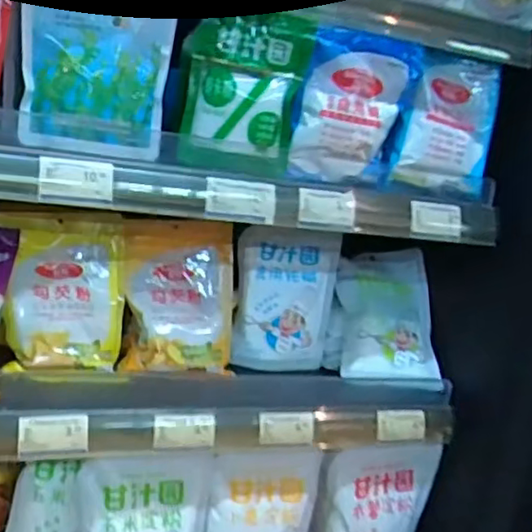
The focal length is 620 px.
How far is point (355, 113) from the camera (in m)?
0.648
